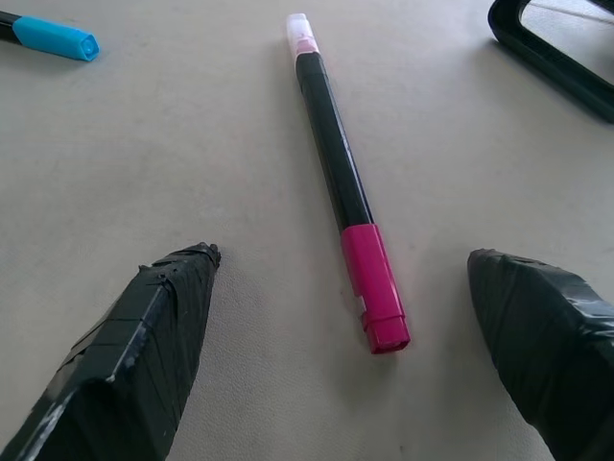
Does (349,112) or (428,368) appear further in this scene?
(349,112)

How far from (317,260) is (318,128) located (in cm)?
4.8

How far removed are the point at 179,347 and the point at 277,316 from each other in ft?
0.100

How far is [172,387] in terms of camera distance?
0.068 m

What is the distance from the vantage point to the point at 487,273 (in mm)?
84

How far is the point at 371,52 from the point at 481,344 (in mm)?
126

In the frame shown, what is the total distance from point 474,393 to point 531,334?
0.024m

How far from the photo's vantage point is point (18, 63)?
153mm

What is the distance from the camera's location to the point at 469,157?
0.422 feet

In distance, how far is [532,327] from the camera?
0.071 m

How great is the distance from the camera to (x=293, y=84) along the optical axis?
0.149 metres

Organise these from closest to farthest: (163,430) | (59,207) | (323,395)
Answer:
1. (163,430)
2. (323,395)
3. (59,207)

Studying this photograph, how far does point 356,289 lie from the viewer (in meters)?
0.097

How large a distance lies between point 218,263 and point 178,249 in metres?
0.012

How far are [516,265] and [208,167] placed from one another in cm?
9.2

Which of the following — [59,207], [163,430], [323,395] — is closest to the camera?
[163,430]

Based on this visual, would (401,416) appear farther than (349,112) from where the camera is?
No

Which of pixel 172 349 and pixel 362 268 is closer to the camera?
pixel 172 349

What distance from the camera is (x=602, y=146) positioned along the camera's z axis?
13.6cm

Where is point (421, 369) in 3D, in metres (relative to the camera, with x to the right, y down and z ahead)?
(0.028, 0.033, 0.090)

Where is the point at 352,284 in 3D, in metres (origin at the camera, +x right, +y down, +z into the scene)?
(0.013, 0.014, 0.100)

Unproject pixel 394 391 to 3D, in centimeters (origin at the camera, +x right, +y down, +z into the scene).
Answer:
(2.1, 3.7, 8.7)

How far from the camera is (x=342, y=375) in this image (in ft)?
0.292
